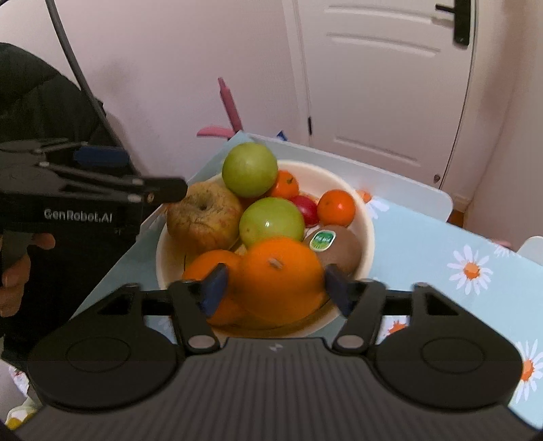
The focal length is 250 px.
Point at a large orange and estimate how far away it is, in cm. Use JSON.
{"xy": [281, 274], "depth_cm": 12.0}
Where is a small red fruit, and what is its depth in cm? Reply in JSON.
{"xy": [312, 216], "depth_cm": 23.7}
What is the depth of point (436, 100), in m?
0.825
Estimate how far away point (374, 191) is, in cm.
26.7
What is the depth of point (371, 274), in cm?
21.4
